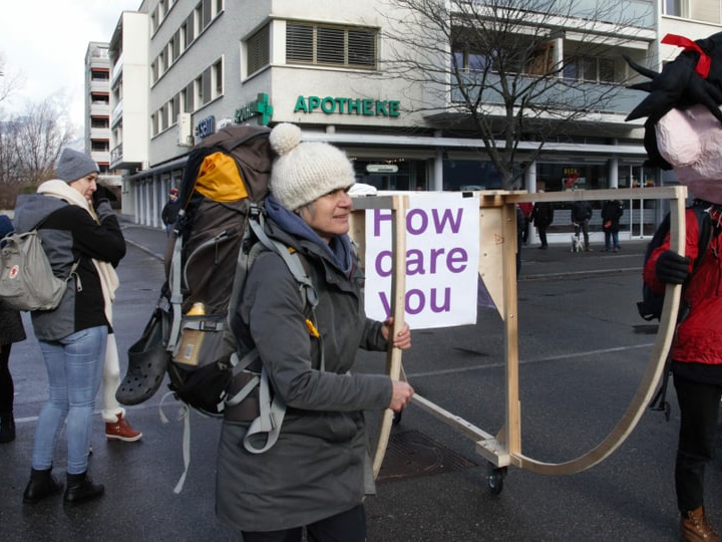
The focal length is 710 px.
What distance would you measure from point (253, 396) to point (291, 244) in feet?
1.55

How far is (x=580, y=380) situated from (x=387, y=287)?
2975 mm

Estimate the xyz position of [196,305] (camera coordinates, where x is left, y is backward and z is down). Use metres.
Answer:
(0.54, -2.35, 0.11)

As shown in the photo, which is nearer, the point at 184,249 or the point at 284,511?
the point at 284,511

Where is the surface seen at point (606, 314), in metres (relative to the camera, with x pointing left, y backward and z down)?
(-3.50, -10.09, 0.62)

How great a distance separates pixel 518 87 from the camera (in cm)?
1961

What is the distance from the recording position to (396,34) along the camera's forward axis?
21474mm

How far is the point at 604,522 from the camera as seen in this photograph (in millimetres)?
3581

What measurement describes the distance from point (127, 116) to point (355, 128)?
2792cm

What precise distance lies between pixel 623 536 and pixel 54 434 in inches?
119

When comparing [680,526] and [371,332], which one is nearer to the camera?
[371,332]

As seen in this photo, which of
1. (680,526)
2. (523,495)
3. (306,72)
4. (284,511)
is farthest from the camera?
(306,72)

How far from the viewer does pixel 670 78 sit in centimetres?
283

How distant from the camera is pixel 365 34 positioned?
22090mm

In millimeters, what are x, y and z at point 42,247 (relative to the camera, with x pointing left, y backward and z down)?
(1666, -3815, -123)

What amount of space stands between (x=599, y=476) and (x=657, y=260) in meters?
1.92

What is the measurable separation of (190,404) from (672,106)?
7.32 ft

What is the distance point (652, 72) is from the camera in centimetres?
294

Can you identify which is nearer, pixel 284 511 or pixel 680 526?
pixel 284 511

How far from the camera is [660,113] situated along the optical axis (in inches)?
115

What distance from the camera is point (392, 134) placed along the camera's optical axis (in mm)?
22603

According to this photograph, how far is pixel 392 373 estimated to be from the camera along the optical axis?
9.08ft

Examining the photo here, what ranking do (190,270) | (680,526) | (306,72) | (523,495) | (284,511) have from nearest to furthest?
(284,511), (190,270), (680,526), (523,495), (306,72)
